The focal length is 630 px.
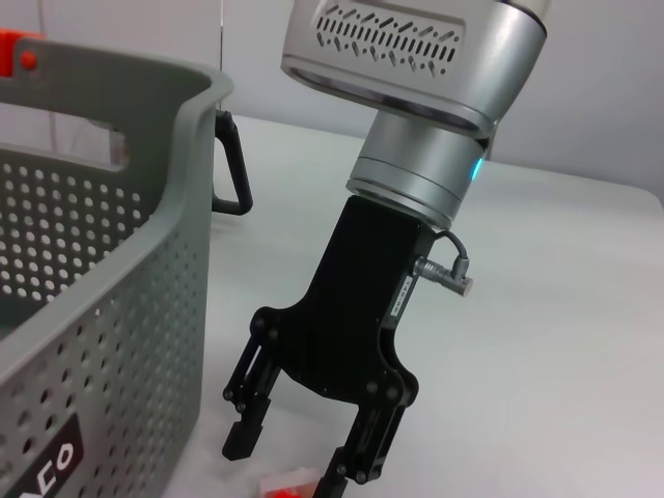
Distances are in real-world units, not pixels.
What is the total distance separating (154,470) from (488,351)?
0.852ft

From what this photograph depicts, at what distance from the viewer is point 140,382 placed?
0.251 m

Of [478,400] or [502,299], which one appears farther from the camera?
[502,299]

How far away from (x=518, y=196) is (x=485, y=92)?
522 mm

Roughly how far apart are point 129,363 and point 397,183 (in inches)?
5.22

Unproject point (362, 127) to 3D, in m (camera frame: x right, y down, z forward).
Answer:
(0.052, -0.176, 0.879)

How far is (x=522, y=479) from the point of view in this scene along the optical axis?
354mm

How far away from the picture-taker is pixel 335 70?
25.5cm

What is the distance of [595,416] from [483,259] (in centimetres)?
20.4

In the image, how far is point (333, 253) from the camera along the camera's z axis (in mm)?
290

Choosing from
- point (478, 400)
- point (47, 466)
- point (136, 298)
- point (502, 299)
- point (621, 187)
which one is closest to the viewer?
point (47, 466)

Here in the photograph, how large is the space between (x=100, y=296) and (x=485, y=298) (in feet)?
1.274

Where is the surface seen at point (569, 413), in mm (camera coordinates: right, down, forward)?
(156, 102, 407)

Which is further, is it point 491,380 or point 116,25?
point 116,25

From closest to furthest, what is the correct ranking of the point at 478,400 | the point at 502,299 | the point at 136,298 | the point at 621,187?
the point at 136,298 → the point at 478,400 → the point at 502,299 → the point at 621,187

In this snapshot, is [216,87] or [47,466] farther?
[216,87]

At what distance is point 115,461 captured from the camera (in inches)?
9.52

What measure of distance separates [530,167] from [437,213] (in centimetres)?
61.9

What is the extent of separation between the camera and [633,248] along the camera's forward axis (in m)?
0.642

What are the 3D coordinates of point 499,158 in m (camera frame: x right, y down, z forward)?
(0.233, -0.128, 0.851)

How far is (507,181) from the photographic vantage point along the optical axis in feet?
2.550

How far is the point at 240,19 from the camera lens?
0.857 metres

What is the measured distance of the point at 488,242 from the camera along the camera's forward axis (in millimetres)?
618
